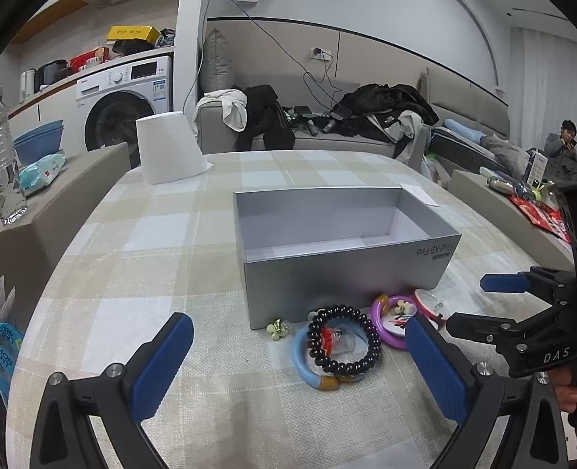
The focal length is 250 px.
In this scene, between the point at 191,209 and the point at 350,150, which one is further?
the point at 350,150

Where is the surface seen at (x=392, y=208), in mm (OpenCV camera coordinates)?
(119, -31, 267)

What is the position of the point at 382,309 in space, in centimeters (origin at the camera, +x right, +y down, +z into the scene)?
(7.4, 5.9, 17.9)

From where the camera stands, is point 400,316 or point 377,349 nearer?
point 377,349

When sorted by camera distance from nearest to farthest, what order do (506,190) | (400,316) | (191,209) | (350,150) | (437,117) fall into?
(400,316)
(191,209)
(506,190)
(350,150)
(437,117)

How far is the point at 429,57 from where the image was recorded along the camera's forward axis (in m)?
1.635

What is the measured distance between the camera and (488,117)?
1980 millimetres

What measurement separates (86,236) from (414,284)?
38.4cm

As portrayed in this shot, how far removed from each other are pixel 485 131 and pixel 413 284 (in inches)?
123.83

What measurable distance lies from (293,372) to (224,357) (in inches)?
1.85

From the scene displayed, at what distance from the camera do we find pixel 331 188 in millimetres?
237

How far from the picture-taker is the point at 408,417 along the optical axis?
110 mm

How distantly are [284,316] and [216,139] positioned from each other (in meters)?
1.097

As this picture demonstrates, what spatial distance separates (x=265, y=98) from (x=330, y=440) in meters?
1.459

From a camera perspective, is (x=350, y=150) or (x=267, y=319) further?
(x=350, y=150)

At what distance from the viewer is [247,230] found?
23.3cm

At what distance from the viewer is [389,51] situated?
5.178 ft

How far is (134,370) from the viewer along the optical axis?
0.061 meters

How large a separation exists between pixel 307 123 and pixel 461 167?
1.340 meters

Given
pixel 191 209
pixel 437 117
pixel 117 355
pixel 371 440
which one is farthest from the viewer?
pixel 437 117

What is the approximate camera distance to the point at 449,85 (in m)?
1.732

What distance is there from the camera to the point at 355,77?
1.673 metres

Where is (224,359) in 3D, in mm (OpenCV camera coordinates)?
(-43, 82, 146)
